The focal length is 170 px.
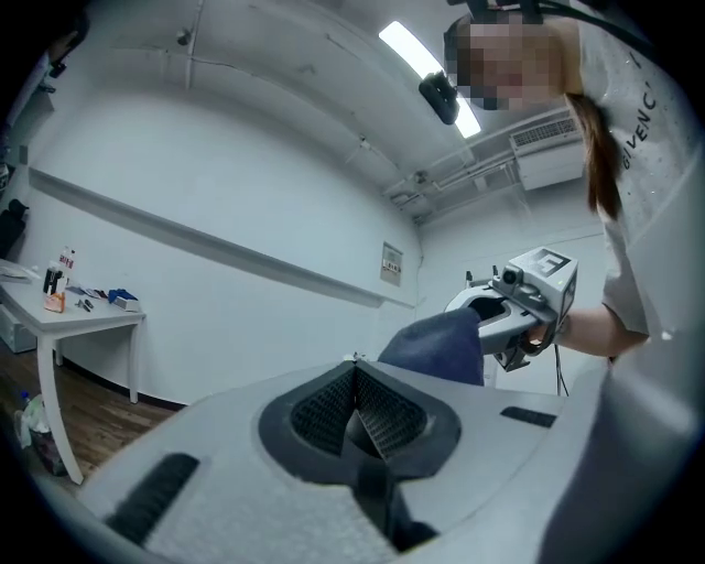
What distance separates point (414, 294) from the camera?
253.0 centimetres

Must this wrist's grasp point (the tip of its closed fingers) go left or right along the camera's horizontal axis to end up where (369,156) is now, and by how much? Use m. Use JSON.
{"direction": "right", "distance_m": 0.213}

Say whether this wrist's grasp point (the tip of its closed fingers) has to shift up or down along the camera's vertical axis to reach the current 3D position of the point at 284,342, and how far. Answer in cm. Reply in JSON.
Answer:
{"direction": "down", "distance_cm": 51.5}

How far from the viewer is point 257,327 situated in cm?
129.8

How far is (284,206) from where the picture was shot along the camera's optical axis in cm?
145.6

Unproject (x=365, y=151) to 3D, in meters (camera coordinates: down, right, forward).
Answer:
(-1.623, 0.160, 1.775)

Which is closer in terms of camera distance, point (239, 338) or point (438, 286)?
point (239, 338)

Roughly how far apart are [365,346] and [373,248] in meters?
1.241

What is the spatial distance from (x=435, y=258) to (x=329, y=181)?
1.921 metres

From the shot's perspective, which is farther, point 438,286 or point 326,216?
point 438,286

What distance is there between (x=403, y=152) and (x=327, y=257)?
162.9 centimetres

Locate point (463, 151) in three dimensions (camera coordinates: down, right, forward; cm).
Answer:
(-158.1, 135.2, 149.9)

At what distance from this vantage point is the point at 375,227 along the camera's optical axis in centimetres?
216.6

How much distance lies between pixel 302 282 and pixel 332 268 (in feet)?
1.106

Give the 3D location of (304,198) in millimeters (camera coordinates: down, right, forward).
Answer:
(-848, -494, 1585)

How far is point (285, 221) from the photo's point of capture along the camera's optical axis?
1455 mm

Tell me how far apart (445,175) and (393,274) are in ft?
5.263

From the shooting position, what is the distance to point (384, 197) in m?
2.385

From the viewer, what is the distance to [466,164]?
165.6cm

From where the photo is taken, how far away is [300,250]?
1.517m

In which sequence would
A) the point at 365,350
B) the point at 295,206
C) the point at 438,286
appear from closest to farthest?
the point at 295,206 → the point at 365,350 → the point at 438,286

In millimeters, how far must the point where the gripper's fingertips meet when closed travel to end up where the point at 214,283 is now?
1523

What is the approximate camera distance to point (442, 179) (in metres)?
1.961

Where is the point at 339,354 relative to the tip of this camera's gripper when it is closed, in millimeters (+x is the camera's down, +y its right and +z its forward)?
(764, -147, 1640)

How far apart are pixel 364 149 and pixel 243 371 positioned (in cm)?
270.4

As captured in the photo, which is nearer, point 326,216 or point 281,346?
point 281,346

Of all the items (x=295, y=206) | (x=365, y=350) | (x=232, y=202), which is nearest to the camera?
(x=232, y=202)
